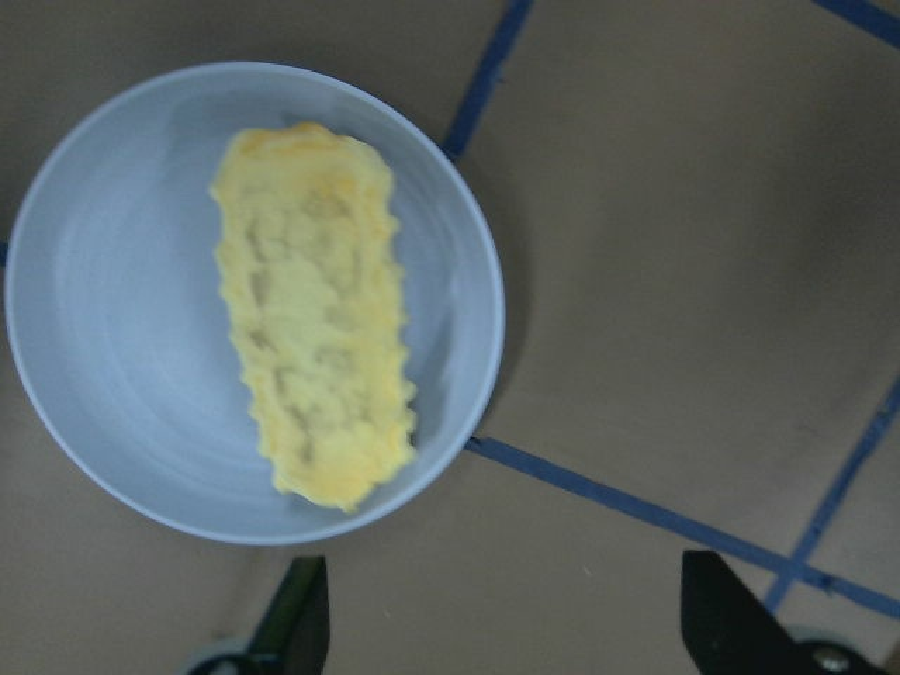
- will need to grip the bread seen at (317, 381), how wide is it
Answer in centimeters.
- Best guess: 6.6 cm.
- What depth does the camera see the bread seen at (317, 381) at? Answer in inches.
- I'd say 9.8 in.
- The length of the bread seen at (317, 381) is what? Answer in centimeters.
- About 15.2 cm.
